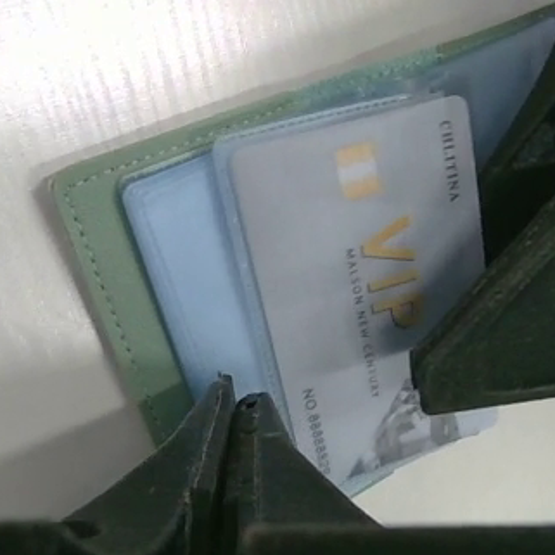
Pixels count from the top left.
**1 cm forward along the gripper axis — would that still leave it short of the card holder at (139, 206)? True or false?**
True.

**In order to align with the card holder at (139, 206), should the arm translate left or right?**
left

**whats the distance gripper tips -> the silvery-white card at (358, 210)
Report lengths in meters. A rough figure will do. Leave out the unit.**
0.05

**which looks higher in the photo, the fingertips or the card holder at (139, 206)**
The card holder at (139, 206).

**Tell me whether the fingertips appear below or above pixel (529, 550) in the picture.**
Above.

